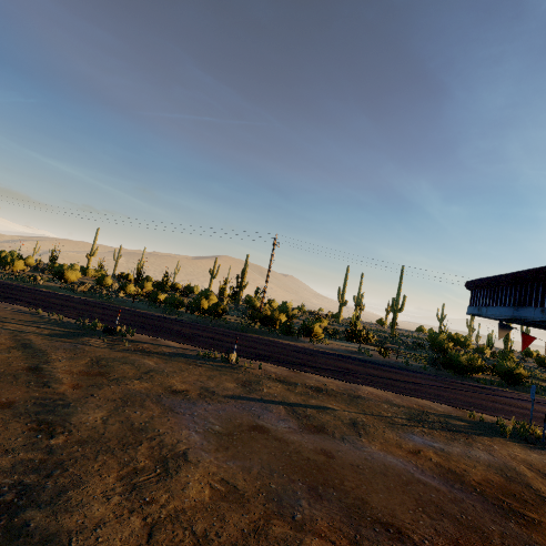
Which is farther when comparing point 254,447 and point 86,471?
point 254,447

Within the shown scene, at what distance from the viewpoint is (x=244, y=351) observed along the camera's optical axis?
761 inches

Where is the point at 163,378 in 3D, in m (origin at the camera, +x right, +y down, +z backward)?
(-3.68, 3.57, -12.43)

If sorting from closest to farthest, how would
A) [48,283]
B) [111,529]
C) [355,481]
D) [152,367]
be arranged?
1. [111,529]
2. [355,481]
3. [152,367]
4. [48,283]

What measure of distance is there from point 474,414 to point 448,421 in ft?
4.97

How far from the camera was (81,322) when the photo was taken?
58.8 ft

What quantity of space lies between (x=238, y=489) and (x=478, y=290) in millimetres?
6432

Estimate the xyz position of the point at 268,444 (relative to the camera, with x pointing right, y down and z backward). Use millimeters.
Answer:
(-107, 4132, -8923)

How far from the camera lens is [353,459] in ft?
29.4

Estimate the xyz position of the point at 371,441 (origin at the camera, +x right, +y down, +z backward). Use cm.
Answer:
(279, 473, -1032)

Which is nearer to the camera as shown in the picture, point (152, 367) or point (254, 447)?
point (254, 447)

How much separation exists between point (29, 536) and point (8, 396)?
17.5 ft

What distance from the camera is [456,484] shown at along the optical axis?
342 inches

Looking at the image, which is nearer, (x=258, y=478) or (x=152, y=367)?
(x=258, y=478)

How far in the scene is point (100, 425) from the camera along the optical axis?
8.33 meters

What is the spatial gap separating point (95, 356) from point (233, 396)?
5.65 metres

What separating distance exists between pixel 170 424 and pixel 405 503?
5493 millimetres

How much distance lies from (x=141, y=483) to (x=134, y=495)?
0.38 metres

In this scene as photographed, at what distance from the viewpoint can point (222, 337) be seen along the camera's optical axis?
2245 cm

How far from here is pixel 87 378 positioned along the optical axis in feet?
36.9

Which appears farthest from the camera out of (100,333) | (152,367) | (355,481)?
(100,333)

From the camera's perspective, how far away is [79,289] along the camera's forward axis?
1299 inches

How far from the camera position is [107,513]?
554 cm
